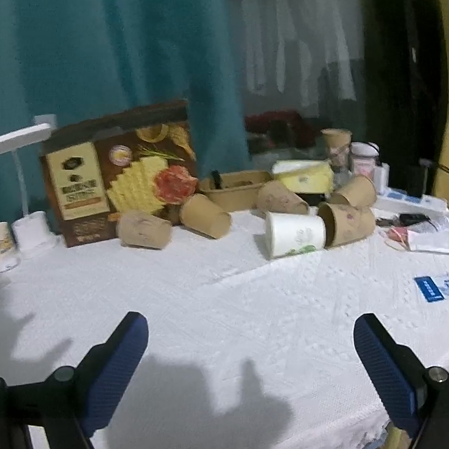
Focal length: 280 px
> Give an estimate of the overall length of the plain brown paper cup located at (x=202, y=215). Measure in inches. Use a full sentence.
The length of the plain brown paper cup located at (x=202, y=215) is about 4.0 inches.
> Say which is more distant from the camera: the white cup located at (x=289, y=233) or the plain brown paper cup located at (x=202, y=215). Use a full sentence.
Between the white cup located at (x=289, y=233) and the plain brown paper cup located at (x=202, y=215), the greater distance from the camera belongs to the plain brown paper cup.
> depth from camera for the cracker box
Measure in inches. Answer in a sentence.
The distance from the camera to the cracker box comes out to 19.9 inches.
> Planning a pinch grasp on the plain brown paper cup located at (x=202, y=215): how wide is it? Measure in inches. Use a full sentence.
The estimated width of the plain brown paper cup located at (x=202, y=215) is 2.5 inches.
